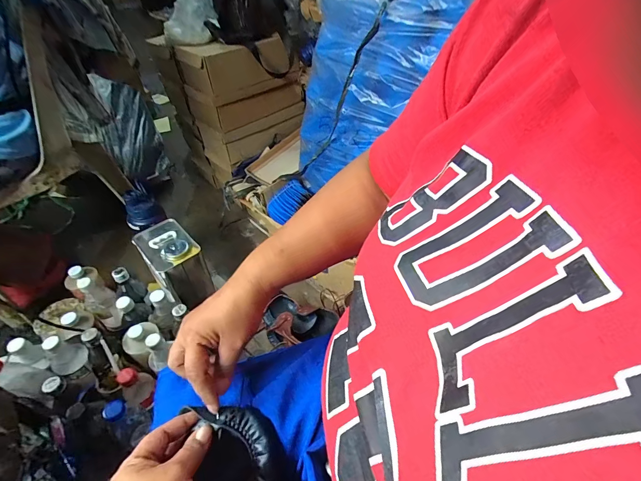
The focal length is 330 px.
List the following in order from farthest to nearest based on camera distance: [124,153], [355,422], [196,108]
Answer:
1. [124,153]
2. [196,108]
3. [355,422]

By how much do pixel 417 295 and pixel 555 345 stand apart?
73 mm

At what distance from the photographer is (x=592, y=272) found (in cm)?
12.1

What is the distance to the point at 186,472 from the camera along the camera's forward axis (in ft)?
0.86

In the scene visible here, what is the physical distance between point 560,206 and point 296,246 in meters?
0.25

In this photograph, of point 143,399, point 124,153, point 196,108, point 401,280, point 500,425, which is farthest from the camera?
point 124,153

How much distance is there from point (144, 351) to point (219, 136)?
0.64 meters

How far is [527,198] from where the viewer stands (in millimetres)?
156

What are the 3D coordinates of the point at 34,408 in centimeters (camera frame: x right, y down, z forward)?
(-55.8, 32.6, 63.8)

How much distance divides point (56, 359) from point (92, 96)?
56.7cm

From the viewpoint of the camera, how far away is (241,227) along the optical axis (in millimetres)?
1138

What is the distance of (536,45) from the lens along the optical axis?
163 mm

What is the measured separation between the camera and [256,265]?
1.143 ft

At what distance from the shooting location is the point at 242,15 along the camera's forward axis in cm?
95.1

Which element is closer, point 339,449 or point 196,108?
point 339,449

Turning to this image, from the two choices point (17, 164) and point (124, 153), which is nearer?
point (17, 164)

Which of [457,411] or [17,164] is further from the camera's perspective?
[17,164]

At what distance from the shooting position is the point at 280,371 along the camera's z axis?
1.209 feet

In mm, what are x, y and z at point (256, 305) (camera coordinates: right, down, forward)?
(-66, 68, 341)

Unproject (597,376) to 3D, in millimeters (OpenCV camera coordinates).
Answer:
(92, 45, 109)

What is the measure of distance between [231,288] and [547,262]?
281mm

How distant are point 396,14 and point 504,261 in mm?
528

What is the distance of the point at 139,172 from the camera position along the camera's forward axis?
115.9 centimetres
